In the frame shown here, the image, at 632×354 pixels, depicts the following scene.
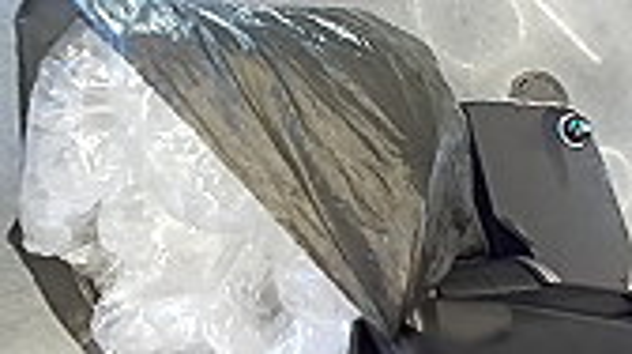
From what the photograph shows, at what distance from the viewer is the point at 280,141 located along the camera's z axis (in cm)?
13.2

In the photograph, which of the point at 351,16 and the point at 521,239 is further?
the point at 521,239

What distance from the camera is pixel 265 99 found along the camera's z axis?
0.136 metres

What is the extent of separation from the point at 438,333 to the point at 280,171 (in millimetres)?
144

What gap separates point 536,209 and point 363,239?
0.507 m

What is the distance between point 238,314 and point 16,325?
0.666 m

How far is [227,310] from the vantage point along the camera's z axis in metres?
0.152

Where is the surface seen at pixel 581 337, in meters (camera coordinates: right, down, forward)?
(0.140, 0.085, 0.181)

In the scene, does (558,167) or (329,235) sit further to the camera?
(558,167)

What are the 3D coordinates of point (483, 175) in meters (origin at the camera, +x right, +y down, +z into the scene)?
(0.252, -0.003, 0.516)

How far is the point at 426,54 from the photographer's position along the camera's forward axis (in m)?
0.206

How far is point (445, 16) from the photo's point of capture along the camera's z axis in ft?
2.840

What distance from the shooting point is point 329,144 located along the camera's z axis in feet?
0.446

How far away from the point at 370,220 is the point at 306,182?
2.7cm

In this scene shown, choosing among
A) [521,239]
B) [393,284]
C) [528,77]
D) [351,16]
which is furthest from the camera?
[528,77]

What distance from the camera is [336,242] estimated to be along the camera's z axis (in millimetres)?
120

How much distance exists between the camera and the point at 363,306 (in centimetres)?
11.5

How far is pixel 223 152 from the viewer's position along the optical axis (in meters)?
0.128

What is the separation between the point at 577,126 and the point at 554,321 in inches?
19.12

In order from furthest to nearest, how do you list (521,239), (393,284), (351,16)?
(521,239) > (351,16) > (393,284)

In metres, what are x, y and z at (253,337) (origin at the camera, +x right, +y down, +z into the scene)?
(-0.027, 0.071, 0.151)

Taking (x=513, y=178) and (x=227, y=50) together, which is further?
(x=513, y=178)
